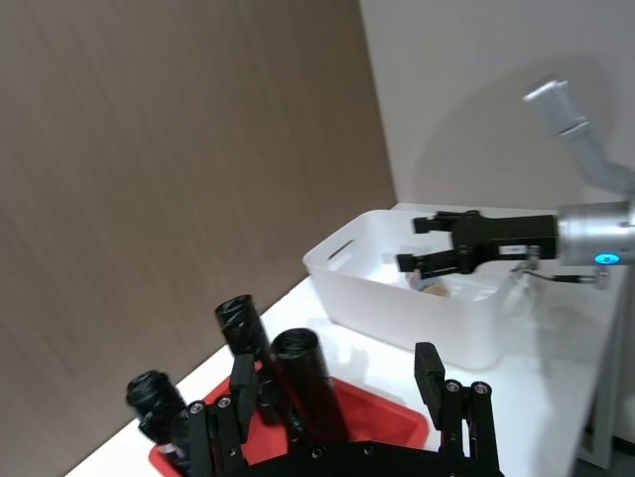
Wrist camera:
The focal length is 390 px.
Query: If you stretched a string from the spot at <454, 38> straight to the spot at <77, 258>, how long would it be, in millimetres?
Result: Close to 713 millimetres.
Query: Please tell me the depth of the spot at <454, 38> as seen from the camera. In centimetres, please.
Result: Looks like 71.3 centimetres.
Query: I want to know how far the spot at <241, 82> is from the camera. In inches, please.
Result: Maybe 24.8 inches.
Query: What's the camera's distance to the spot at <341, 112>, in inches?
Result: It's about 31.7 inches away.
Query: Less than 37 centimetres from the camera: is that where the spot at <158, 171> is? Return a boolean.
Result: false
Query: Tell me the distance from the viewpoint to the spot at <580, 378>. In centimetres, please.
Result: Its depth is about 44.8 centimetres.
